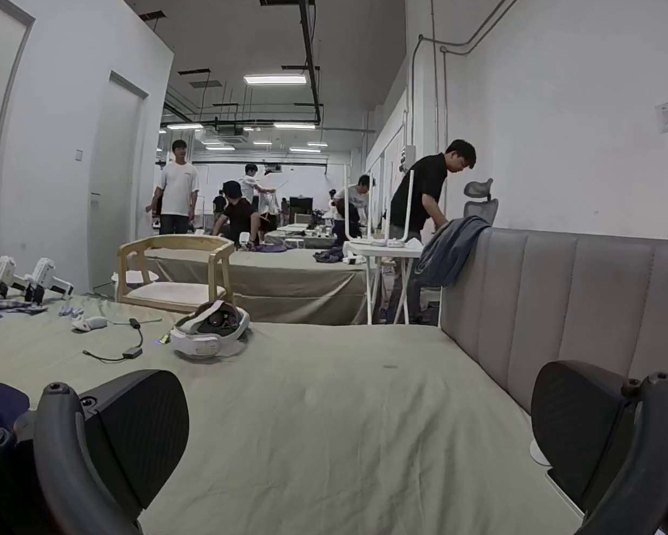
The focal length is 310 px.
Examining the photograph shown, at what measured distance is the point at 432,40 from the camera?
10.425 feet

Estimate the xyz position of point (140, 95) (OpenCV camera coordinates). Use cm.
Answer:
(-249.1, -201.4, 293.2)

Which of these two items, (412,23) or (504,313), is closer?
(504,313)

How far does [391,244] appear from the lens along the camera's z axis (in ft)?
4.75

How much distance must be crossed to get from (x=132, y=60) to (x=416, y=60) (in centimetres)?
380.0

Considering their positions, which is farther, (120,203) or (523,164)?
(120,203)

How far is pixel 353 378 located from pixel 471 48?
4.12 m

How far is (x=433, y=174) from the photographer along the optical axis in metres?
2.21

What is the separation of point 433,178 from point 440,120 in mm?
1792

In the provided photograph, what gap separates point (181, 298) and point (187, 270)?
81.0cm

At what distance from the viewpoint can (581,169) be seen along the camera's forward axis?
1.59 meters

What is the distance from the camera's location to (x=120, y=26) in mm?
2040

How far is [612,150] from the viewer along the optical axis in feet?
4.13

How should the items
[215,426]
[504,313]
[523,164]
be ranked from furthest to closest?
[523,164] → [504,313] → [215,426]

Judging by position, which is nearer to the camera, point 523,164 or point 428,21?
point 523,164

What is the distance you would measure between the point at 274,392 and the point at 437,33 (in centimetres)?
453.0

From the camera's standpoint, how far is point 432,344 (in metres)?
0.92

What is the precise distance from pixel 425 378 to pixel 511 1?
3.47m

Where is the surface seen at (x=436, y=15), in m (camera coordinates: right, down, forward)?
(1.408, -3.473, 3.106)

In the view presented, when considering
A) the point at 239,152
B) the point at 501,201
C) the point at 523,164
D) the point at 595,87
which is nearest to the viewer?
the point at 595,87

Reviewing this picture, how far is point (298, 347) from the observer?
35.28 inches

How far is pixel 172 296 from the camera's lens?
1.39 metres

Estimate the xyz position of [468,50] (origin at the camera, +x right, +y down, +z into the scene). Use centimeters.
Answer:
(175.2, -280.8, 305.1)
